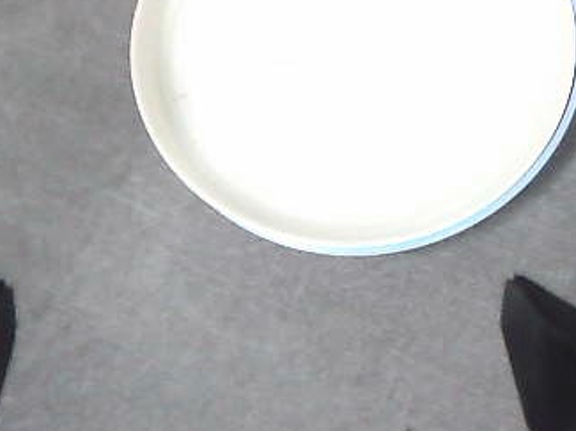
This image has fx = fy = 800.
How far is the white plate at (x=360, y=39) beyond where the jaws currently end, along the gripper axis? Give it in mm. Digits only.

277

Right or left: which way to slide the gripper toward the white plate?

right

